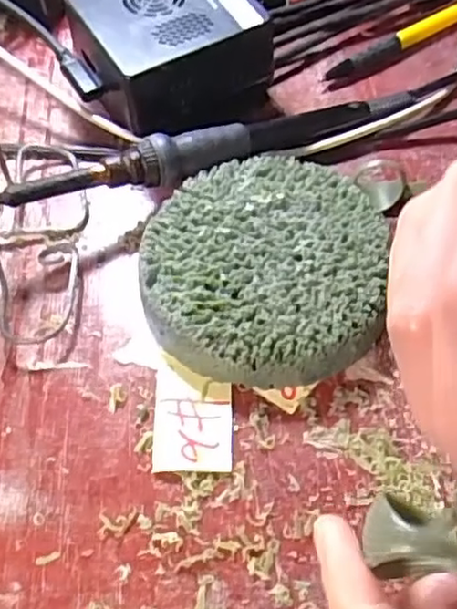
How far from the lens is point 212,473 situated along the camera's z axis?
24.1 cm

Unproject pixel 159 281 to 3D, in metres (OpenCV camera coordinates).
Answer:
(-0.027, -0.009, 0.263)

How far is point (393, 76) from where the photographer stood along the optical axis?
35.5 cm

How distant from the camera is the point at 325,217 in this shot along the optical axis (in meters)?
0.276

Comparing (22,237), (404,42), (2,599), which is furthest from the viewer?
(404,42)

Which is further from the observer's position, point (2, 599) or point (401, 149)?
point (401, 149)

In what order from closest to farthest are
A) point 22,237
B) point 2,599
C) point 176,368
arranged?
point 2,599, point 176,368, point 22,237

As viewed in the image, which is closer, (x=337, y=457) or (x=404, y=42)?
(x=337, y=457)

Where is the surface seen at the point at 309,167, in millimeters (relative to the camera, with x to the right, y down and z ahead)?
(36, -60, 292)

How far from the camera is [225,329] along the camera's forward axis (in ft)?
0.824

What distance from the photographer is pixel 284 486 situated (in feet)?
0.785

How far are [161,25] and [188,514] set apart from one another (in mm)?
217

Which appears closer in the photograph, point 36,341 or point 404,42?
point 36,341

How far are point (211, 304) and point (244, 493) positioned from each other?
0.073 m

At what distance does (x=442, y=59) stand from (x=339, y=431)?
0.735 feet

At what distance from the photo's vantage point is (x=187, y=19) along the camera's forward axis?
0.308m

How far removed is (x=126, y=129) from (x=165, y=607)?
0.702 feet

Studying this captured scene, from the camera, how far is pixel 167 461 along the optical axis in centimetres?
24.2

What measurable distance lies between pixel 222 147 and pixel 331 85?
8.8cm

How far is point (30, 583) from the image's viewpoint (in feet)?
0.736

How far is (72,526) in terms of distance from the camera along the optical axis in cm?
23.5

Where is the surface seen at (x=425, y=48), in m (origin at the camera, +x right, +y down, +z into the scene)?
(0.107, -0.138, 0.363)

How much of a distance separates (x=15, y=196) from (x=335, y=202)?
13.2 cm
